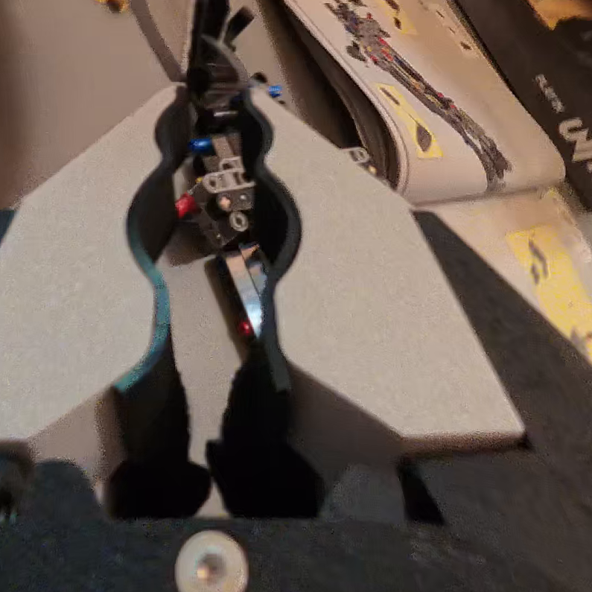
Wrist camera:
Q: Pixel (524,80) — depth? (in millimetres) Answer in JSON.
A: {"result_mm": 438}
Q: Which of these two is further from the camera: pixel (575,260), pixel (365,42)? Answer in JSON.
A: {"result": "pixel (575,260)"}
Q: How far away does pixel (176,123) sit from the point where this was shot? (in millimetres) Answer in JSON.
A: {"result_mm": 114}
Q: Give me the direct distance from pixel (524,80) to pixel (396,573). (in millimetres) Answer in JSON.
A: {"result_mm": 451}
